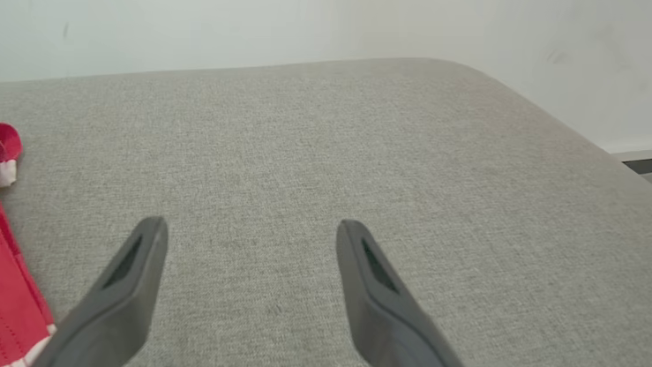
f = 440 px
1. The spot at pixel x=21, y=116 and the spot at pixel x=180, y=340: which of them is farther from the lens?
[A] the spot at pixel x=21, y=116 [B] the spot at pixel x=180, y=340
A
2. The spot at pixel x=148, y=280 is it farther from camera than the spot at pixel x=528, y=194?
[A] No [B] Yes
A
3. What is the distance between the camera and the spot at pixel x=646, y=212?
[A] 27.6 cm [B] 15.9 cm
A
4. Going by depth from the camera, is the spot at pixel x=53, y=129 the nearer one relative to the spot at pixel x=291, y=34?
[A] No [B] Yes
B
